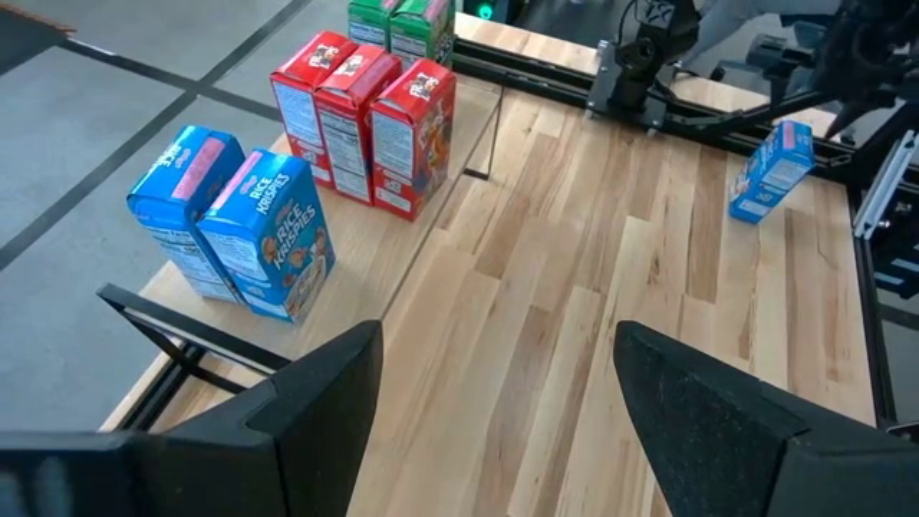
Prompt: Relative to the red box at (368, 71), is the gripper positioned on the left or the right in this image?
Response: right

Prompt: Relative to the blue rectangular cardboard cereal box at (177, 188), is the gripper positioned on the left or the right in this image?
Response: right

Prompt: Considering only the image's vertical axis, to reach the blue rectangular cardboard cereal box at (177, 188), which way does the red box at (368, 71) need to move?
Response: down

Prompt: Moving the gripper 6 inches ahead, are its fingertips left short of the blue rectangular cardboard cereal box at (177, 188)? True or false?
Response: true

